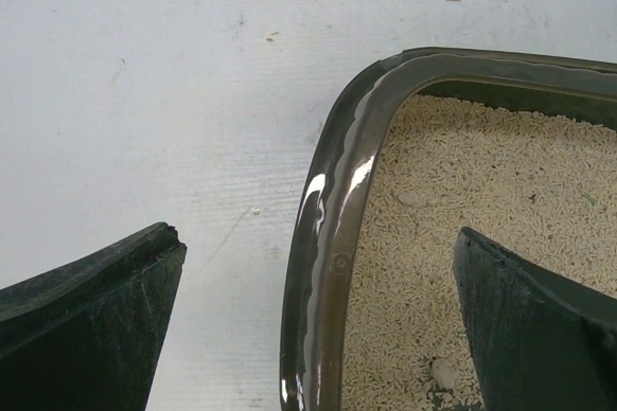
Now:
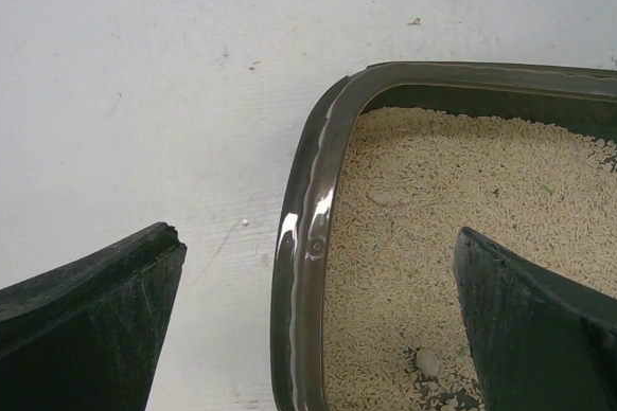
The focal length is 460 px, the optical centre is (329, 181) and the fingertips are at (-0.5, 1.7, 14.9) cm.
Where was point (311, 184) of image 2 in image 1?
[336, 186]
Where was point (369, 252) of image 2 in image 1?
[390, 255]
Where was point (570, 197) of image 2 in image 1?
[613, 208]
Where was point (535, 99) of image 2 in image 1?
[585, 99]
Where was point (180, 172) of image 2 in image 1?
[187, 151]
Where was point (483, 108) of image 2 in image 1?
[525, 102]
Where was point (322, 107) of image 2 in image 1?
[350, 97]
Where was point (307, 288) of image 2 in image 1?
[327, 306]
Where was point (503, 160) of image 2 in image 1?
[542, 162]
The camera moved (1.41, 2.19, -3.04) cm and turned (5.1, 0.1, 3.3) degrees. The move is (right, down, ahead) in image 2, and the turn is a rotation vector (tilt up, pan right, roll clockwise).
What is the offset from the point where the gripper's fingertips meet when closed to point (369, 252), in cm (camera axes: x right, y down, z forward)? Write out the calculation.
Same point in image 1: (390, 255)
Lens distortion: small
Without the rotation = (390, 255) rotated by (-5.1, -0.1, -3.3) degrees = (396, 294)
Parallax in y = 294 - 252 = 42 px
Pixels from centre = 294 - 181 = 113 px
Depth = (focal length * move down - pixels from centre * move ahead) / parallax = (460 * 2.19 - 113 * (-3.04)) / 42 = (1007.4 - (-343.52)) / 42 = 1350.92 / 42 = 32.2 cm
Right of the camera = (x - centre x) * depth / focal length = (369 - 329) * 32.2 / 460 = 2.8 cm
Down from the camera = (y - centre y) * depth / focal length = (252 - 181) * 32.2 / 460 = 5.0 cm
Offset = (right, down, depth) - fingertips = (2.8, 5.0, 32.2) - (-0.5, 1.7, 14.9) = (3.3, 3.3, 17.3) cm
Between the fingers? no
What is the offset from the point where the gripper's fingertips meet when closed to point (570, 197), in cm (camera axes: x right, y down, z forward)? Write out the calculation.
Same point in image 1: (613, 208)
Lens distortion: small
Without the rotation = (613, 208) rotated by (-5.1, -0.1, -3.3) degrees = (616, 233)
Parallax in x = 616 - 570 = 46 px
Pixels from centre = 616 - 329 = 287 px
Depth = (focal length * move right - pixels from centre * move ahead) / parallax = (460 * 1.41 - 287 * (-3.04)) / 46 = (648.6 - (-872.48)) / 46 = 1521.08 / 46 = 33.1 cm
Right of the camera ≈ 17.6 cm
Down from the camera ≈ 1.2 cm
Offset = (right, down, depth) - fingertips = (17.6, 1.2, 33.1) - (-0.5, 1.7, 14.9) = (18.1, -0.5, 18.2) cm
Between the fingers? no
